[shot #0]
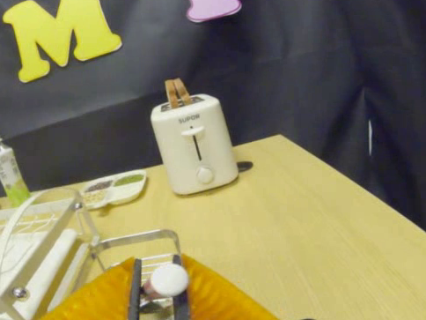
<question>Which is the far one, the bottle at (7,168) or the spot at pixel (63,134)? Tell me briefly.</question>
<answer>The spot at pixel (63,134) is deeper.</answer>
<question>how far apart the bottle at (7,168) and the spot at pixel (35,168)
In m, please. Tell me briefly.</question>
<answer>About 0.255 m.</answer>
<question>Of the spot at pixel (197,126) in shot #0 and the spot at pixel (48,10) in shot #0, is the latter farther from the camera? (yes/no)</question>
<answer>yes</answer>
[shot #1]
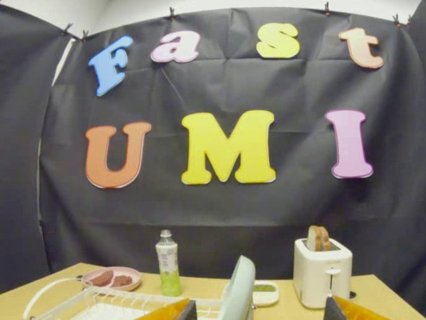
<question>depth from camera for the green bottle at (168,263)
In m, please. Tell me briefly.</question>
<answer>Somewhere near 0.638 m.</answer>
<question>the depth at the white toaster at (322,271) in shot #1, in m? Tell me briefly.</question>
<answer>It's 0.479 m away.</answer>
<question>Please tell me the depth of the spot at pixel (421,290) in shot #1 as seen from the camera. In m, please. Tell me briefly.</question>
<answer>Somewhere near 0.587 m.</answer>
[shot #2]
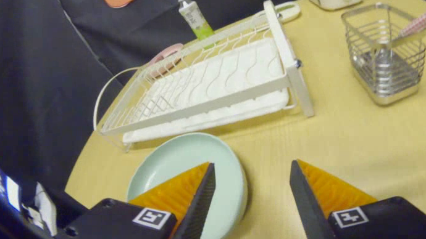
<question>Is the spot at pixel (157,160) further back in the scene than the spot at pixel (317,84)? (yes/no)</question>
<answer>yes</answer>
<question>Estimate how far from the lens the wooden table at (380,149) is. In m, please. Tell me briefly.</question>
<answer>Roughly 0.146 m.</answer>
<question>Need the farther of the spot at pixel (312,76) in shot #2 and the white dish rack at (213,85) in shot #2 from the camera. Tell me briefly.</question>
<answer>Farther: the white dish rack at (213,85) in shot #2</answer>
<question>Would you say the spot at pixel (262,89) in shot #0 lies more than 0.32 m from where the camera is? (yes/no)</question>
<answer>yes</answer>
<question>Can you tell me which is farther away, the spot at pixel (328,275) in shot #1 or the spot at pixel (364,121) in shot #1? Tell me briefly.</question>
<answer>It's the spot at pixel (364,121) in shot #1.</answer>
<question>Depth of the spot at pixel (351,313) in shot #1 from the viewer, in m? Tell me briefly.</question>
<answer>0.091 m, roughly.</answer>
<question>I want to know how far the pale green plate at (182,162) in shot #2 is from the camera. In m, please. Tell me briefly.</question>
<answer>It's roughly 0.301 m from the lens.</answer>
